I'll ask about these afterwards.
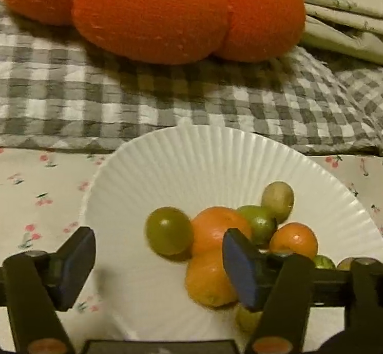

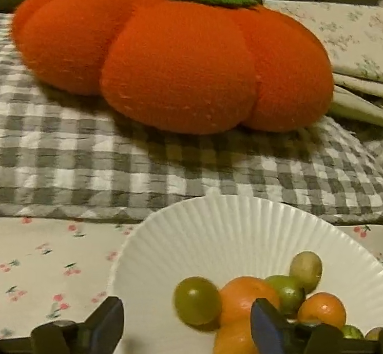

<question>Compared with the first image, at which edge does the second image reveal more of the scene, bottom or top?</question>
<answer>top</answer>
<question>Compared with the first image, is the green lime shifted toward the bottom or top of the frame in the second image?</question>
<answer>bottom</answer>
